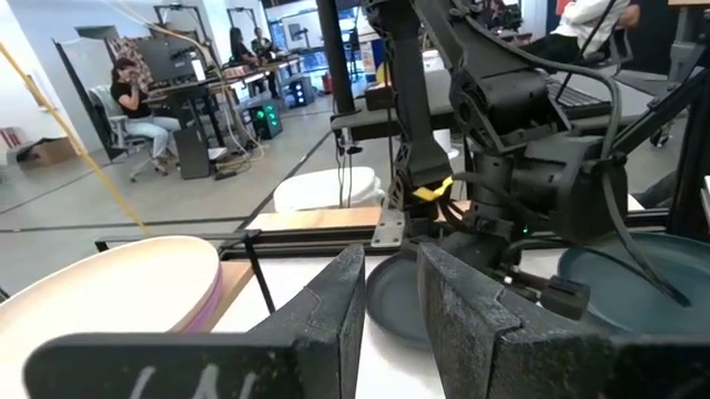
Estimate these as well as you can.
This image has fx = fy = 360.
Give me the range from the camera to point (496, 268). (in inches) Approximately 12.9in
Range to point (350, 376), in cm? Approximately 8.0cm
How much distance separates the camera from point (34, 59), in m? Approximately 4.554m
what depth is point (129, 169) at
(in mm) Approximately 4298mm
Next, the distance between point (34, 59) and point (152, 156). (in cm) Approximately 239.5cm
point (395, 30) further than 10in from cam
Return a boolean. True
